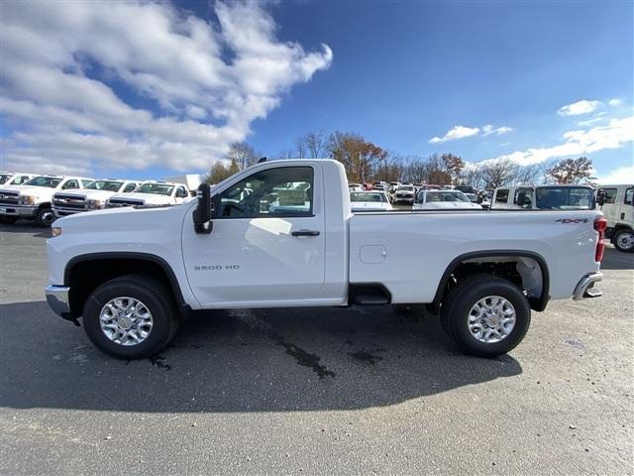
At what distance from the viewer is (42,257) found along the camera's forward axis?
8.03 m

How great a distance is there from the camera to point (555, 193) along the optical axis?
942 centimetres

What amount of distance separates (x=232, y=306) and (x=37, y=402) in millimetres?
1721

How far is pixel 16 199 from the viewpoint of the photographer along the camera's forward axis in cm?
1218

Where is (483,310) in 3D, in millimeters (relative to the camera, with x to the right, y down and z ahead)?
(1698, 741, 3342)

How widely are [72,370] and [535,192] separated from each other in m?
11.2

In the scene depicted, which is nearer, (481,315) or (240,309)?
(481,315)

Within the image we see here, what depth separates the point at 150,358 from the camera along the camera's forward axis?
3.37 metres

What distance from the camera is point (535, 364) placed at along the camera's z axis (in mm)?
3305

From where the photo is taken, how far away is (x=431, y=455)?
2197 millimetres

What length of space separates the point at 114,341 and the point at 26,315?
2.28m

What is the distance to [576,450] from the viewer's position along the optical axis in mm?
2238

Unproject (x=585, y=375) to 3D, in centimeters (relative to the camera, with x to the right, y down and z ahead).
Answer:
(257, 131, 314)

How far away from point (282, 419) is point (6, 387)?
253 cm

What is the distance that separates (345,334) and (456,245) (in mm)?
1658

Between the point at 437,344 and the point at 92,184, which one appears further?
the point at 92,184

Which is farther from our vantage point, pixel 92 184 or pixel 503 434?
pixel 92 184

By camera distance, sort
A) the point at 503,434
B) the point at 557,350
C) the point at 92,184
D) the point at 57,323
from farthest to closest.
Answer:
the point at 92,184
the point at 57,323
the point at 557,350
the point at 503,434

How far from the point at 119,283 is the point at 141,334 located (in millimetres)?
561

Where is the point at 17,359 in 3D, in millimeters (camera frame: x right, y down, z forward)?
(-3083, 1249, 3381)

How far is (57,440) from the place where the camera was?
2318mm

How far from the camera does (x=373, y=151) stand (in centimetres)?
6531

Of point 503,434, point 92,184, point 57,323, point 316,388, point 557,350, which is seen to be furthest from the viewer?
point 92,184
